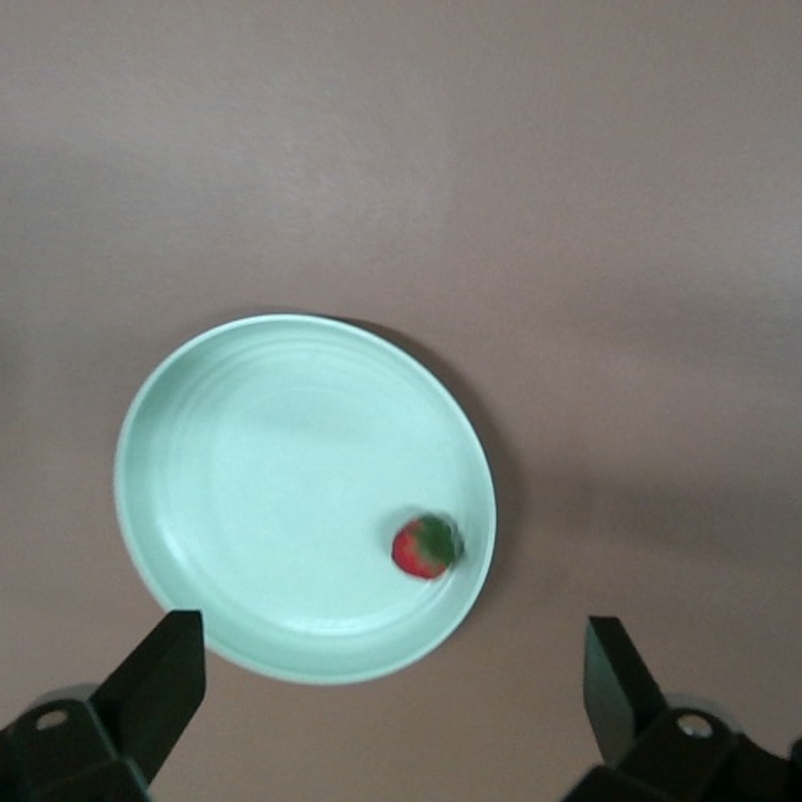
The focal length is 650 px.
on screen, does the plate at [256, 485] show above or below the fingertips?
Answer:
Above.
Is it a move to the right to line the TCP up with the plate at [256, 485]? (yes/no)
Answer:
No.
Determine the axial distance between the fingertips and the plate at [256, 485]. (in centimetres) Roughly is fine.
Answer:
19 centimetres.
